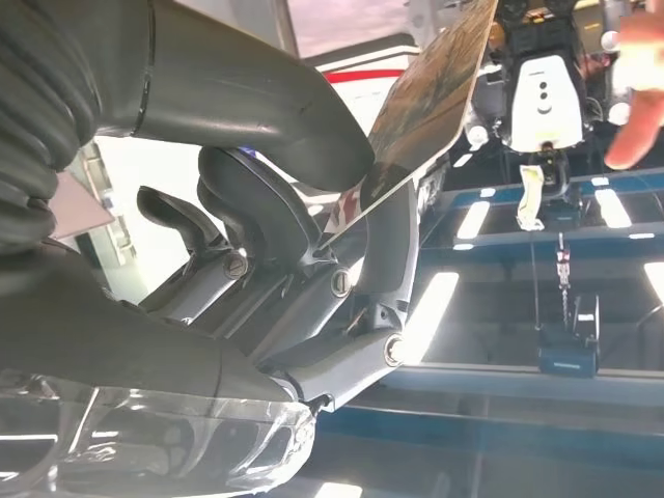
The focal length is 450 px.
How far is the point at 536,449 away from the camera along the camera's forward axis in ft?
7.165

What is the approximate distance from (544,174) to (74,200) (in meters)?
1.784

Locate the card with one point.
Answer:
[432,98]

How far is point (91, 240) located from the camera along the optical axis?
306.6cm

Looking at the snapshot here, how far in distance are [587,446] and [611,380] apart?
341 mm

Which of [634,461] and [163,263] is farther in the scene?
[163,263]

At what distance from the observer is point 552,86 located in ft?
5.587

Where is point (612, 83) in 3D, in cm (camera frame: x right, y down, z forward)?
(113.7, -67.2, 173.0)

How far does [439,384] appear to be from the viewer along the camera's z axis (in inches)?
98.40

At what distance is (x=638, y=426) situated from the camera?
80.24 inches

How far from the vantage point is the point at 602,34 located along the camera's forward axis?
5.797 ft

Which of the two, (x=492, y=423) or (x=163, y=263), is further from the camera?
(x=163, y=263)

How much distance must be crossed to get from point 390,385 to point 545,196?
1.423 meters

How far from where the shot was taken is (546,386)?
2.201 m

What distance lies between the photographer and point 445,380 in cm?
247.0

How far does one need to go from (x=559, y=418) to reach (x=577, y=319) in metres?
0.647

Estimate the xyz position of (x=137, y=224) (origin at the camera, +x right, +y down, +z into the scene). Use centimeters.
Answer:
(-128.3, -16.1, 304.6)
